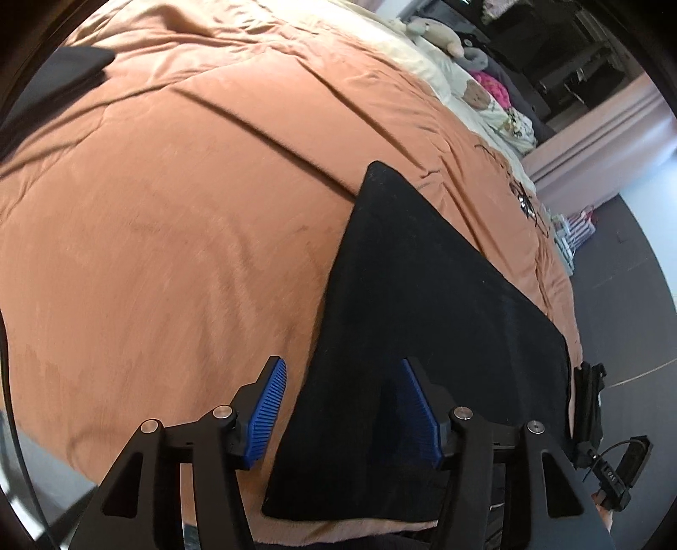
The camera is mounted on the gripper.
[INFO] the spot at pixel (292, 250) depth value: 7.1 in
[INFO] brown bedspread position in the image: (191, 212)
[INFO] lens-to-spot at pixel (399, 280) distance: 7.5 in
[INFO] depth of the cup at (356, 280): No cup visible
